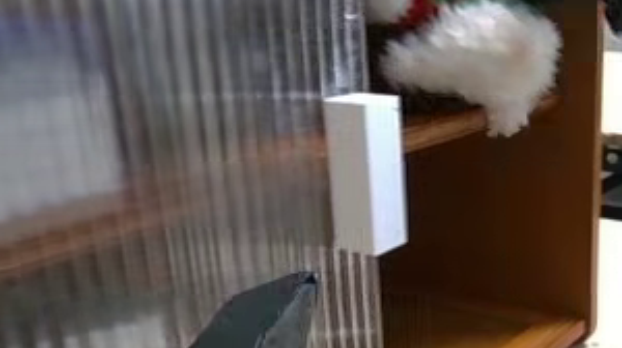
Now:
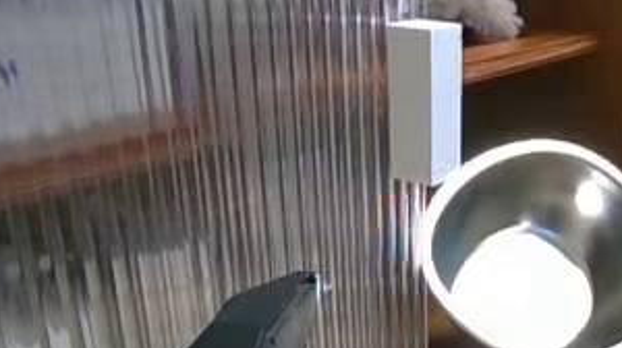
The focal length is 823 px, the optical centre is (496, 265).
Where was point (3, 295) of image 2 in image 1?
out of view
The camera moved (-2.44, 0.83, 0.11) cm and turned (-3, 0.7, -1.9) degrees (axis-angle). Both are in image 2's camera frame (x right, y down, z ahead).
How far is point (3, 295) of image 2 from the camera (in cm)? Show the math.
Match in image 1: out of view, so can't triangulate
Depth ~ 19.6 cm
